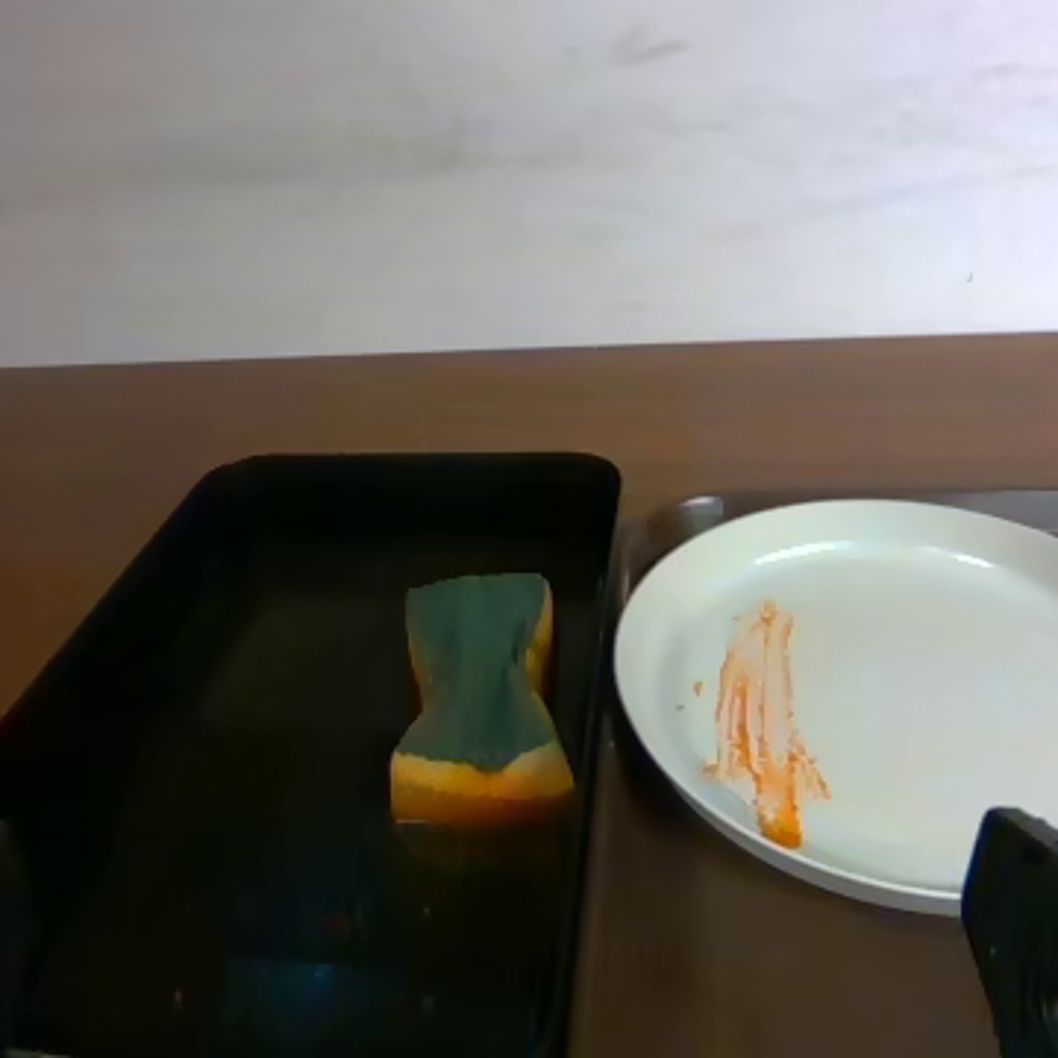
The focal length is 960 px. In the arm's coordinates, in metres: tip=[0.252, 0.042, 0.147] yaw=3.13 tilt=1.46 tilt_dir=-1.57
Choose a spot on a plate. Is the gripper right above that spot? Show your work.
Plate: pixel (897, 665)
Spot straight below the gripper: below the image
Gap right in the image ≈ 0.124 m
Gap up in the image ≈ 0.194 m
Image right, in the arm's axes = (cos(yaw), sin(yaw)) = (cos(3.13), sin(3.13)) = (-1.000, 0.012)
Image up, in the arm's axes = (-sin(yaw), cos(yaw)) = (-0.012, -1.000)
Move = gap right × image right + gap up × image up = 0.124 × (-1.000, 0.012) + 0.194 × (-0.012, -1.000) = (-0.126, -0.193) m
New position = tip + move = (0.252, 0.042) + (-0.126, -0.193) = (0.126, -0.151) m
Distance to move = √((-0.126)² + (-0.193)²) = 0.230 m
Lined up (within 0.02 m)? 0.230 ≥ 0.02, so no
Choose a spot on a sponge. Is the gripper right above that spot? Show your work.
Sponge: pixel (480, 765)
Spot straight below the gripper: below the image
Gap right in the image ≈ -0.020 m
Gap up in the image ≈ 0.139 m
Image right, in the arm's axes = (cos(yaw), sin(yaw)) = (cos(3.13), sin(3.13)) = (-1.000, 0.012)
Image up, in the arm's axes = (-sin(yaw), cos(yaw)) = (-0.012, -1.000)
Move = gap right × image right + gap up × image up = -0.020 × (-1.000, 0.012) + 0.139 × (-0.012, -1.000) = (0.018, -0.139) m
New position = tip + move = (0.252, 0.042) + (0.018, -0.139) = (0.270, -0.097) m
Distance to move = √(0.018² + (-0.139)²) = 0.140 m
Lined up (within 0.02 m)? 0.140 ≥ 0.02, so no
